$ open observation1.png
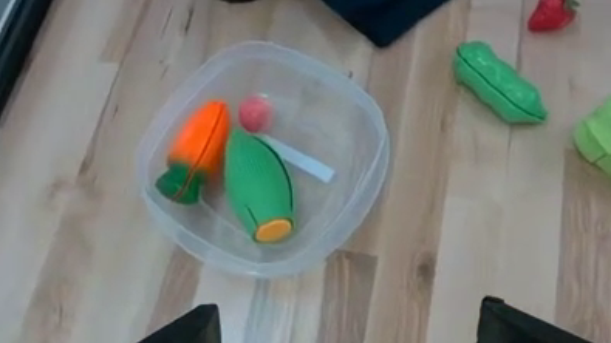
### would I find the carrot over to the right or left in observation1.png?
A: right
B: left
B

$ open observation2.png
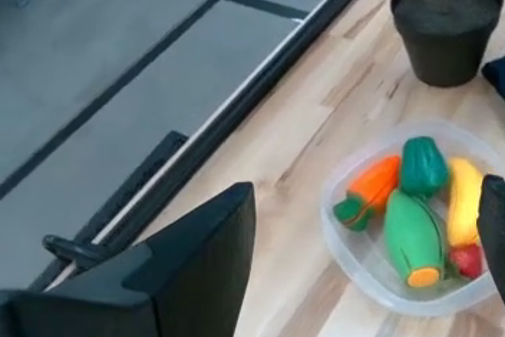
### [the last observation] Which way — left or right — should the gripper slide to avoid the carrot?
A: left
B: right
A

